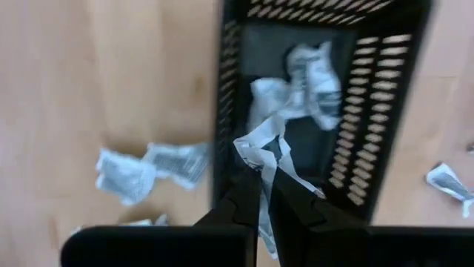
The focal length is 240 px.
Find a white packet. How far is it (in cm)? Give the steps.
Location: (126, 179)
Opposite edges: (98, 171), (152, 188)
Span in pixels = sqrt((152 - 98)^2 + (188 - 171)^2) = 57 px
Actual span ≈ 4.6 cm
Depth = focal length * actual span / span in pixels = 240 * 4.6 / 57 = 19.4 cm
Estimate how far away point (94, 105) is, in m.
0.18
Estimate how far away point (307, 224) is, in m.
0.06
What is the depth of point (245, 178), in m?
0.09
